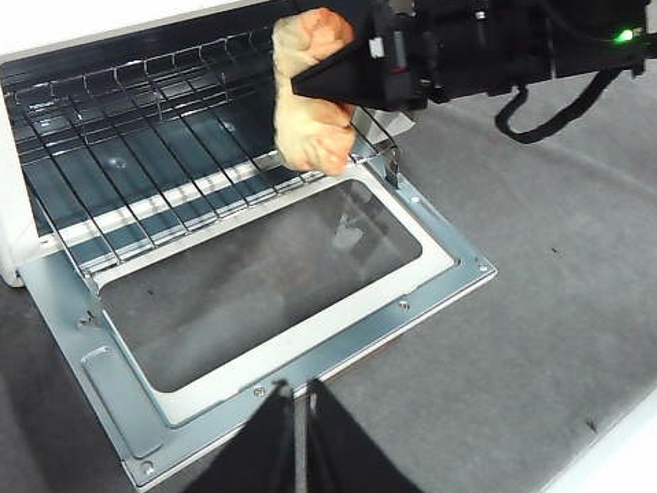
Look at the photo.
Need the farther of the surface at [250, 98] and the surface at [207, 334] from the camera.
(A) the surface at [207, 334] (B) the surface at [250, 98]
B
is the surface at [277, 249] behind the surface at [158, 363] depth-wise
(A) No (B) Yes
B
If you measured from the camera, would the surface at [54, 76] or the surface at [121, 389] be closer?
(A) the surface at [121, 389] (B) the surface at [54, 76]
A
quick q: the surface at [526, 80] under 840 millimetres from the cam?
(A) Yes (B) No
A
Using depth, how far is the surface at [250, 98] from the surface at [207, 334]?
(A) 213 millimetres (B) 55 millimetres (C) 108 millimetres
A
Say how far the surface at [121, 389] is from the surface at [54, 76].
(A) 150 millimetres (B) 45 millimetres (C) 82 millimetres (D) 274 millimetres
D
